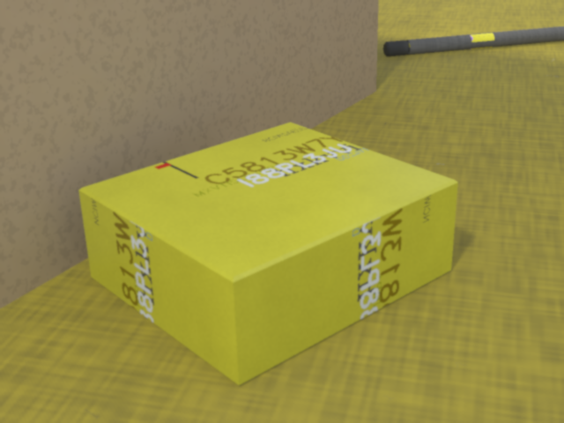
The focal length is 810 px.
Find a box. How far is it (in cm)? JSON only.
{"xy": [268, 242], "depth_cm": 19.8}
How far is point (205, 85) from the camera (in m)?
0.290
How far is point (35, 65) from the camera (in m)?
0.223
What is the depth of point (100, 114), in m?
0.248
